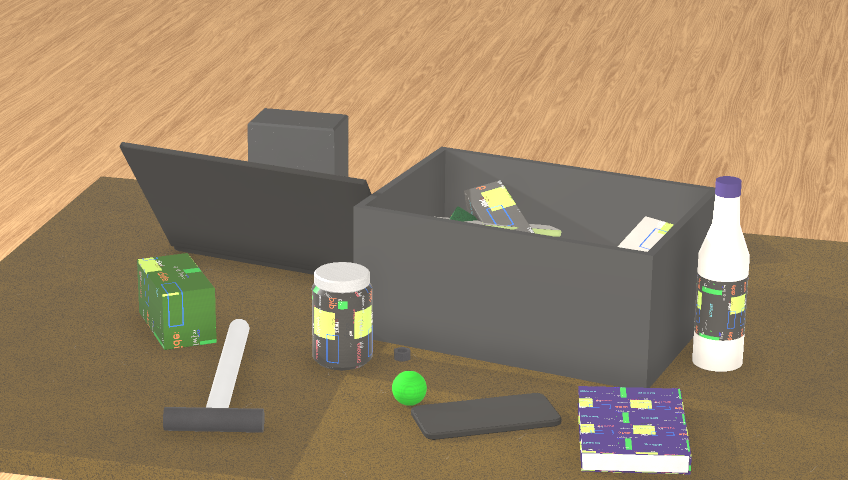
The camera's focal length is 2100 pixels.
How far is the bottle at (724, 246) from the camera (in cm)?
255.5
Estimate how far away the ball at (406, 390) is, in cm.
240.9
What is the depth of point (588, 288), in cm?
243.5
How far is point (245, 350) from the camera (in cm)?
254.9
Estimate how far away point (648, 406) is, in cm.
235.6
